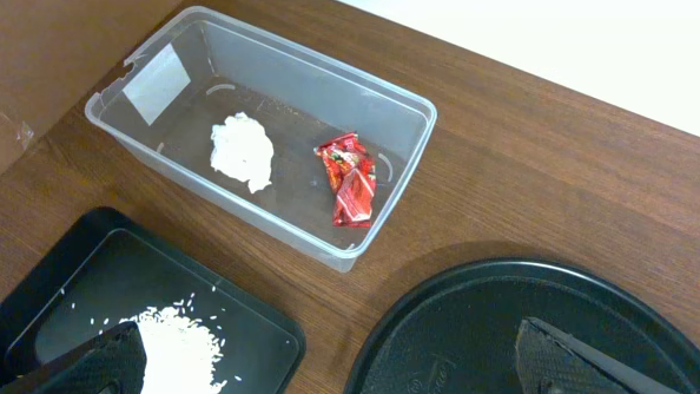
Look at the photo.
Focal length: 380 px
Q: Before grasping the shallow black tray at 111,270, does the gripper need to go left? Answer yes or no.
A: Yes
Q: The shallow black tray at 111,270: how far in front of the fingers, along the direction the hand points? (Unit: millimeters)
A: 258 millimeters
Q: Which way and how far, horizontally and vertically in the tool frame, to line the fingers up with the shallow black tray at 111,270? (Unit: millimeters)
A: 235 millimeters left / 167 millimeters down
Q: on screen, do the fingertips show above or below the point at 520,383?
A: Above
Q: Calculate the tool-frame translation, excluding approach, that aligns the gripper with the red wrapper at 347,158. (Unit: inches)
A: 0.6 inches right / 2.7 inches down
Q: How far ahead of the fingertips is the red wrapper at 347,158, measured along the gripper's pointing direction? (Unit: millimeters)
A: 336 millimeters
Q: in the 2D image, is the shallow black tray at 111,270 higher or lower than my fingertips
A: Higher
